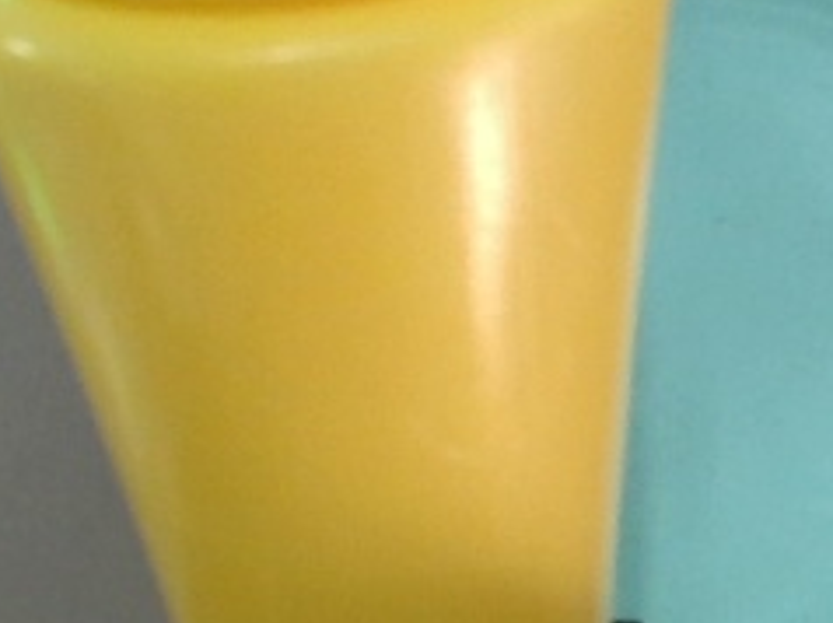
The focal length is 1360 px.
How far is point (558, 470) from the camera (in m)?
0.083
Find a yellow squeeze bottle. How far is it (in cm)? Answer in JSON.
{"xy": [299, 12], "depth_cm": 6.3}
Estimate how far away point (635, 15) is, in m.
0.074
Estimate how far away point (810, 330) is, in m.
0.274
